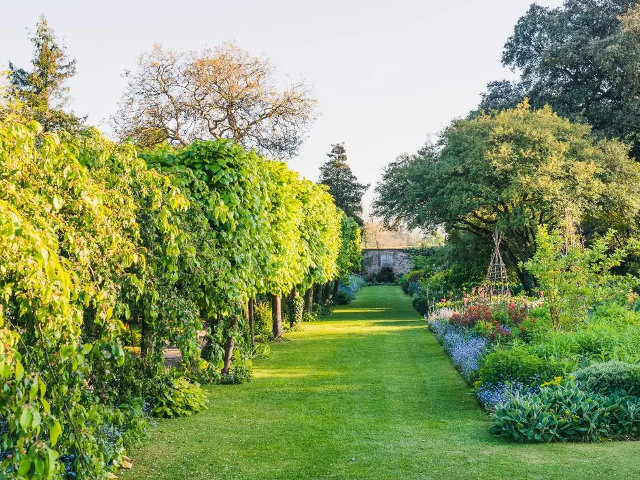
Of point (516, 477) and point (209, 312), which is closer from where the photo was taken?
point (516, 477)

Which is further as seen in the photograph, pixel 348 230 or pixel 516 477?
pixel 348 230

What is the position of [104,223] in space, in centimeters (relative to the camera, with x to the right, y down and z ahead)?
(-143, -11, 405)

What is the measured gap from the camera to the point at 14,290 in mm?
3254

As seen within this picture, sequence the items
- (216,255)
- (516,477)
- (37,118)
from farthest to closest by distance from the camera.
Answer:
1. (37,118)
2. (216,255)
3. (516,477)

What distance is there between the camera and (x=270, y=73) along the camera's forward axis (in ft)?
101

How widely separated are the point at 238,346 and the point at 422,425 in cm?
272

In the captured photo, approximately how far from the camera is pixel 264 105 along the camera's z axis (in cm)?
3075

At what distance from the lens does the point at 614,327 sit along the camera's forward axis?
949 cm

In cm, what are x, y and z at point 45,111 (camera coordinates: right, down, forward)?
(-1293, -605, 2889)

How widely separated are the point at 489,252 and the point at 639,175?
19.4 feet

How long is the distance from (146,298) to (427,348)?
356 inches

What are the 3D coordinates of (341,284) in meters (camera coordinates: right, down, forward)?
(1.22, 2.43, 32.95)

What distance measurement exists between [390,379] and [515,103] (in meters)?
22.9

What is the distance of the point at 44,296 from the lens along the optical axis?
2.64 m

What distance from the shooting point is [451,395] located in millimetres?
8348

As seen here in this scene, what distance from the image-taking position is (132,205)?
15.0 ft

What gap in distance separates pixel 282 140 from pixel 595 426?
86.5 feet

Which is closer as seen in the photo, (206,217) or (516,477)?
(516,477)

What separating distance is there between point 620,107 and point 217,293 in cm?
2430

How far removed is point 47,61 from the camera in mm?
30626

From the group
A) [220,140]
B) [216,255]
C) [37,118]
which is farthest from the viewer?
[37,118]

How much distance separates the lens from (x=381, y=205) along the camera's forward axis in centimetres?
2458
